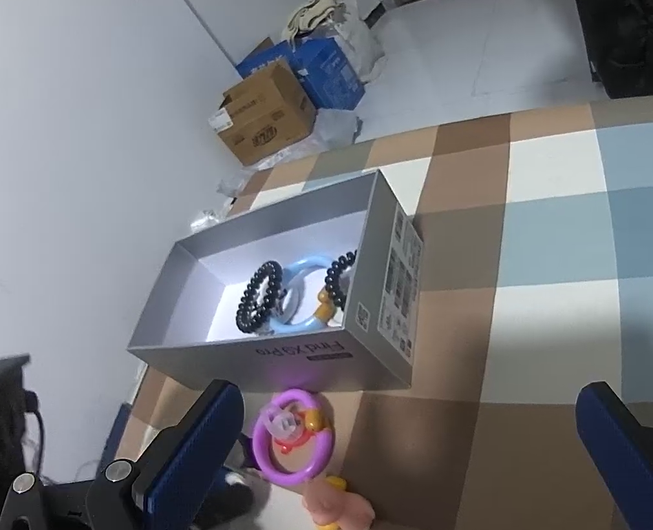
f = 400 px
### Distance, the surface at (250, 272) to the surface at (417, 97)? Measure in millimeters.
1121

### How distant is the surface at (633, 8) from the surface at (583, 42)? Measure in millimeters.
1004

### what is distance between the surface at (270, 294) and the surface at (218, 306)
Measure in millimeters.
98

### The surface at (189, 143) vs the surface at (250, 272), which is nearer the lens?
surface at (250, 272)

